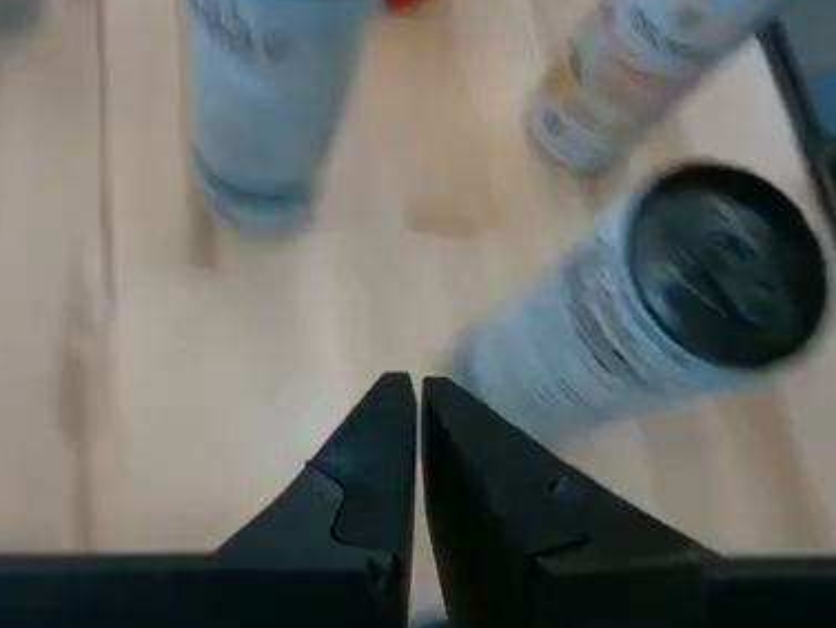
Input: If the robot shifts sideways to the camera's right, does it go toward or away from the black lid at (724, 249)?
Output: toward
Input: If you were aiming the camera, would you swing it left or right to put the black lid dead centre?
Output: right
